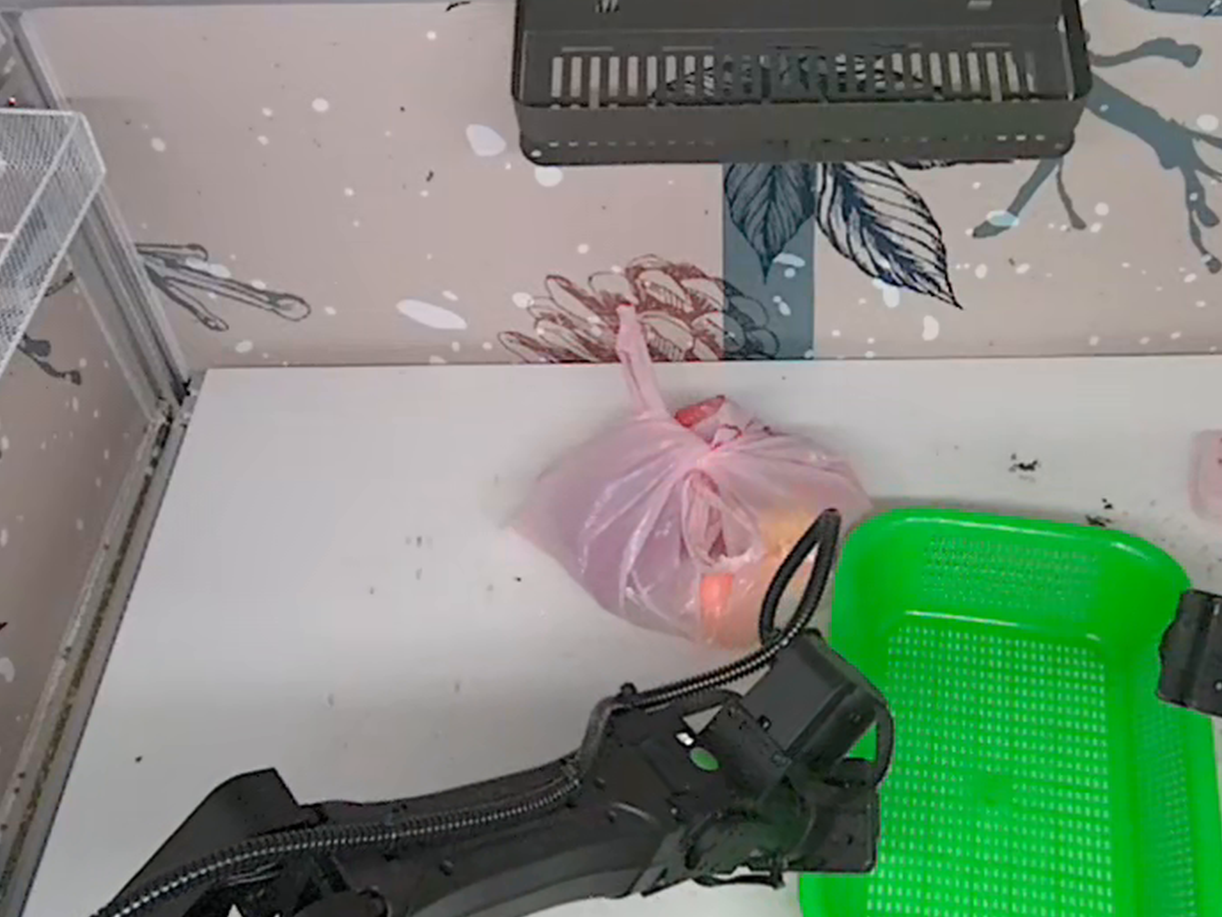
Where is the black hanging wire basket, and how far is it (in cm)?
(609, 68), 97.4 cm
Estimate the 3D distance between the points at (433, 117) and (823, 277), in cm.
38.5
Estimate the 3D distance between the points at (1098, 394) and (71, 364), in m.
0.961
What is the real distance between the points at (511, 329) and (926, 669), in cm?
52.6
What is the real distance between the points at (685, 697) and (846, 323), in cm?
65.4
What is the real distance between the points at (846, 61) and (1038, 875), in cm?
67.7
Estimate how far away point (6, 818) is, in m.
1.009
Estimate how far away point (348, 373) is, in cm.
128.1
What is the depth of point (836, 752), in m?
0.697
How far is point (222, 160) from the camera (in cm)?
112.3
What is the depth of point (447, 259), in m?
1.202
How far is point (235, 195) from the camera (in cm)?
114.2
